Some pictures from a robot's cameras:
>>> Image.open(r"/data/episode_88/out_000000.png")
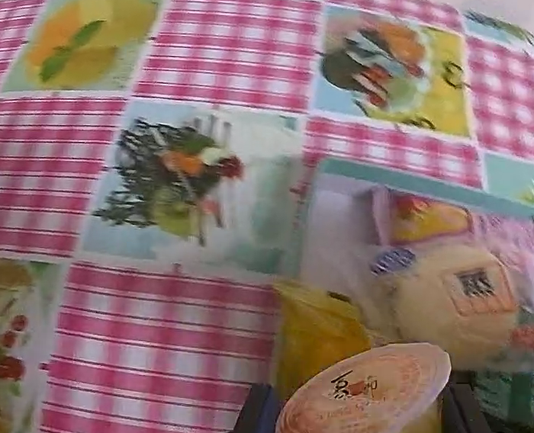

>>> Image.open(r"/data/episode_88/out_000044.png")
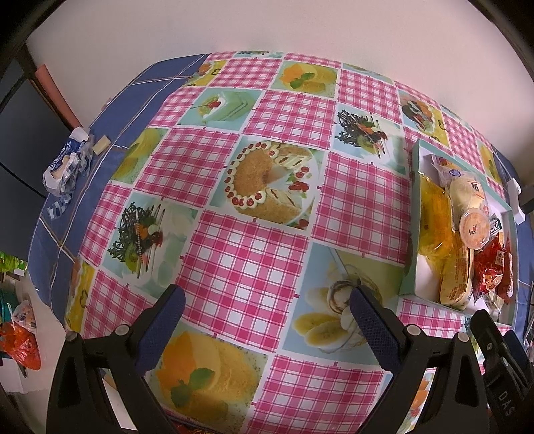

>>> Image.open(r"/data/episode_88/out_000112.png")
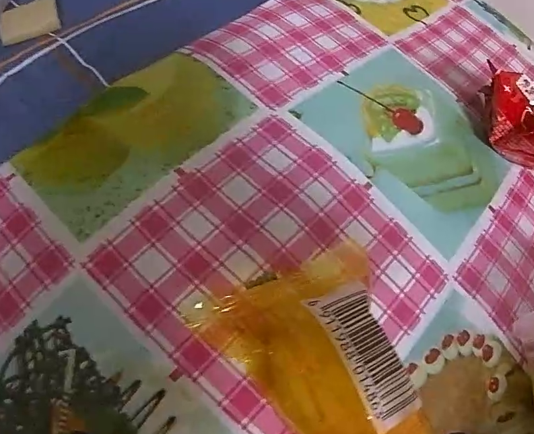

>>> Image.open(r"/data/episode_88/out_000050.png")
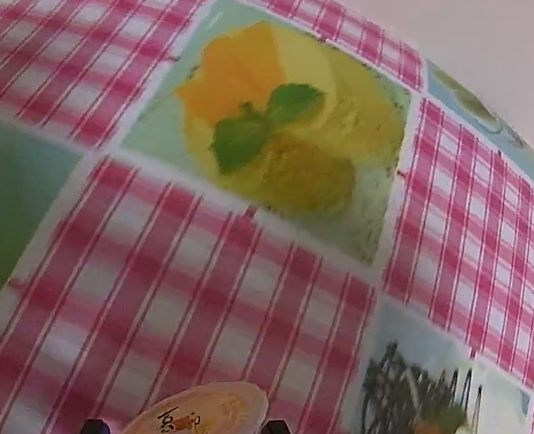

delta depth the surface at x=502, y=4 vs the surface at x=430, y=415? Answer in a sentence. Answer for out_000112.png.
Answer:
That's about 17.2 cm.
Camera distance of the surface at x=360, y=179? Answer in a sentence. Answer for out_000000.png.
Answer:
That's 26.2 cm.
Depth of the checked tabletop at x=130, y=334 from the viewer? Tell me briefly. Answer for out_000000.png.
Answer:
Close to 23.1 cm.
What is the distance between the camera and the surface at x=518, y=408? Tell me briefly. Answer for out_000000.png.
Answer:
About 18.0 cm.
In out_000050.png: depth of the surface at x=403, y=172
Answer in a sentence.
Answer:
It's 18.7 cm away.
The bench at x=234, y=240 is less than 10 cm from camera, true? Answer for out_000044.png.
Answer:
nope
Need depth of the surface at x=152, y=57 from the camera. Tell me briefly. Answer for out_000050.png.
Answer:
Around 16.7 cm.
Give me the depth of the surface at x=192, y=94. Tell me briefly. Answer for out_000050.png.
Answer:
16.5 cm.
